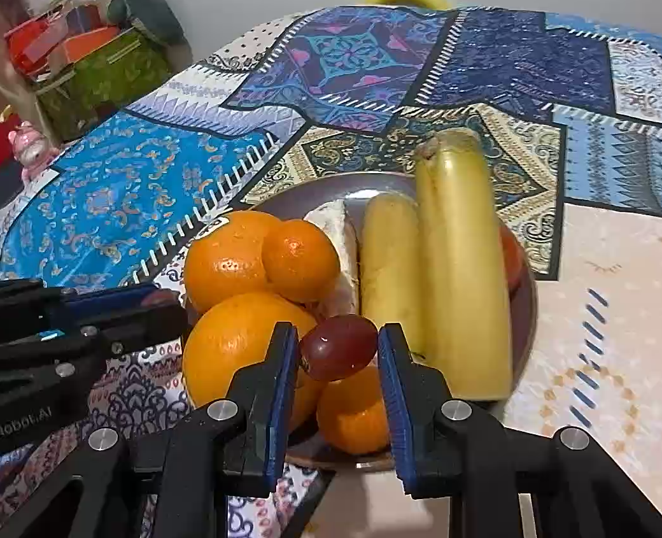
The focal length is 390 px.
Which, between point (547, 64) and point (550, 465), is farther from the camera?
point (547, 64)

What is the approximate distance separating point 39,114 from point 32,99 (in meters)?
0.076

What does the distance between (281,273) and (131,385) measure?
0.130 meters

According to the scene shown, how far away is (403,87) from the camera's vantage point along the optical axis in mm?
376

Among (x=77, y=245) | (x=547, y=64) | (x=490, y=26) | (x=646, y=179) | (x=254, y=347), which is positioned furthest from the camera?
(x=490, y=26)

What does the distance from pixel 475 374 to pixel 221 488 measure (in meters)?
0.102

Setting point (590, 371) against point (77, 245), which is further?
point (77, 245)

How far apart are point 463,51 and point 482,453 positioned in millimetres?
454

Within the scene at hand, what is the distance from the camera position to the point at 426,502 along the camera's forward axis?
14.4cm

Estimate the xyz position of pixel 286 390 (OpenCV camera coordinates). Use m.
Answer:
(-0.011, 0.030, 0.093)

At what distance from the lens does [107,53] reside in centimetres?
111.8

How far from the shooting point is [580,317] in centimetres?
18.2

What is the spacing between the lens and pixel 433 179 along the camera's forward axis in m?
0.152

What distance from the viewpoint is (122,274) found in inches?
10.44

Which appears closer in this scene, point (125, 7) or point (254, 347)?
point (254, 347)

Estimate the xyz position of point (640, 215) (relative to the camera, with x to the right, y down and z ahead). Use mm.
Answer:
(216, -33, 211)

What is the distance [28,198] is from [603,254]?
0.510 m

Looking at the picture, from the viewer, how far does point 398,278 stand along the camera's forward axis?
17.9 centimetres

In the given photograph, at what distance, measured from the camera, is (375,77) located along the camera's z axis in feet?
1.296

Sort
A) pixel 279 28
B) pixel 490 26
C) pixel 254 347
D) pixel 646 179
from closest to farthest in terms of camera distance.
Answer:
pixel 254 347
pixel 646 179
pixel 490 26
pixel 279 28

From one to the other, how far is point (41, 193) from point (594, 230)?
48.9cm

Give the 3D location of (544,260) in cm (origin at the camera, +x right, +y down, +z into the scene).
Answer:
(12.9, -0.3, 21.5)

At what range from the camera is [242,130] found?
363mm
